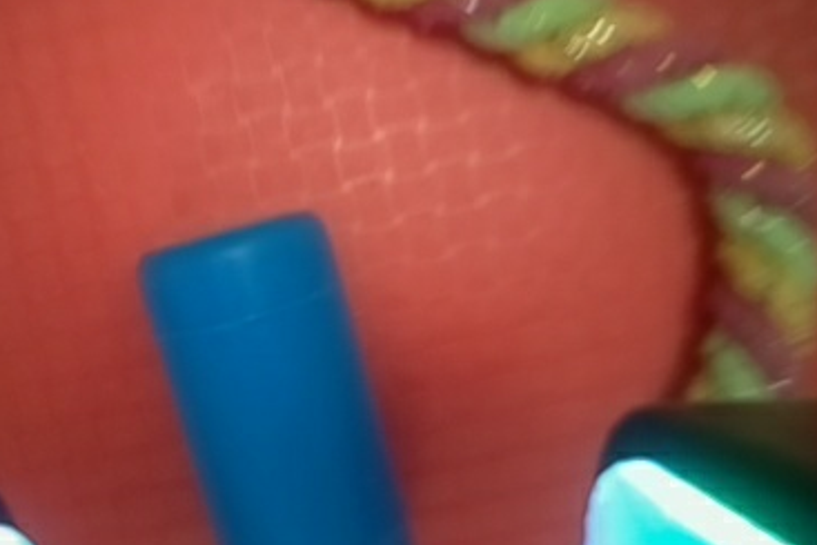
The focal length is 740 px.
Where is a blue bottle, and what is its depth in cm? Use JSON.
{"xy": [248, 310], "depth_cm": 10.8}
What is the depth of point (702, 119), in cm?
12.6
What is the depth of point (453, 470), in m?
0.138
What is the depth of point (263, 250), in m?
0.108
